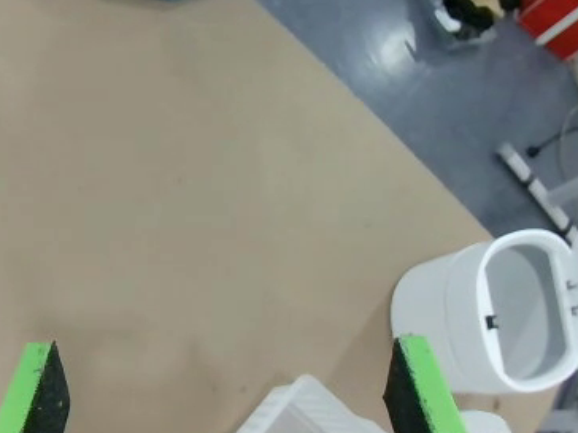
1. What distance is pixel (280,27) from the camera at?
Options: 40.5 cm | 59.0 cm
59.0 cm
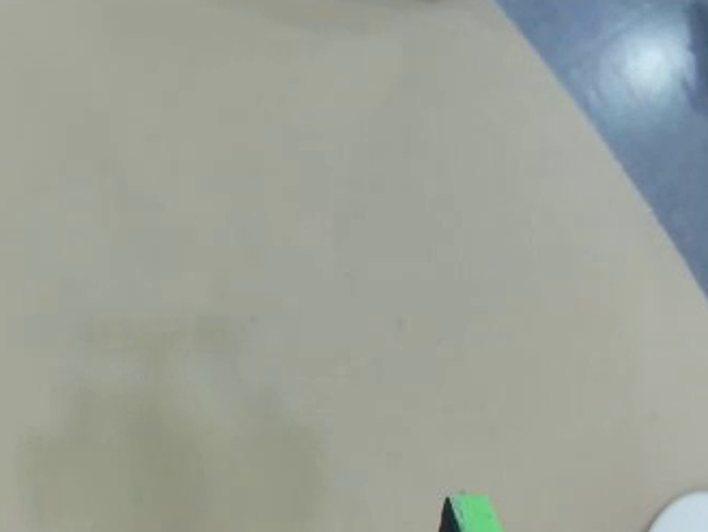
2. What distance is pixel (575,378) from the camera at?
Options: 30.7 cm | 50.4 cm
50.4 cm
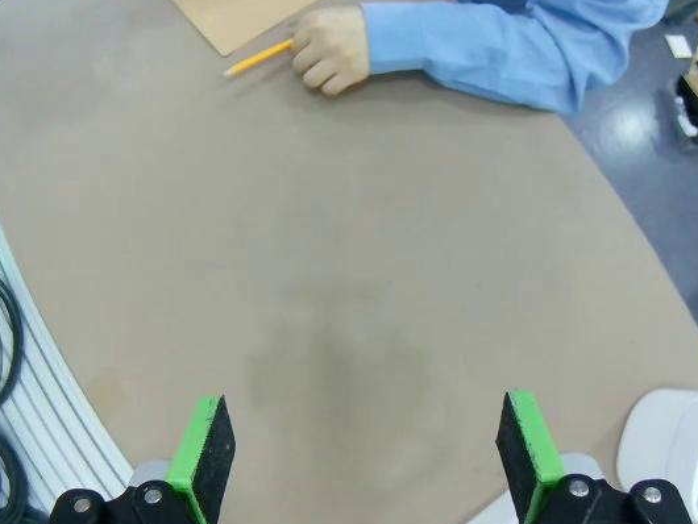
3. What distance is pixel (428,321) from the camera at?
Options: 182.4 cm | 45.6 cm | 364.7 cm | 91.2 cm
45.6 cm
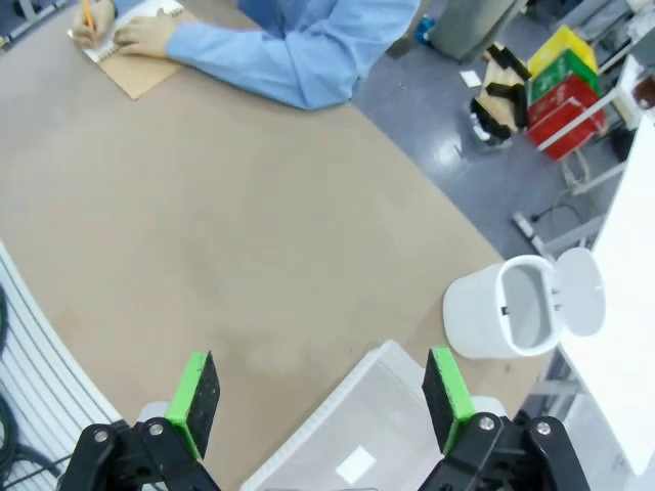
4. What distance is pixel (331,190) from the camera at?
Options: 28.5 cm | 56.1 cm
56.1 cm
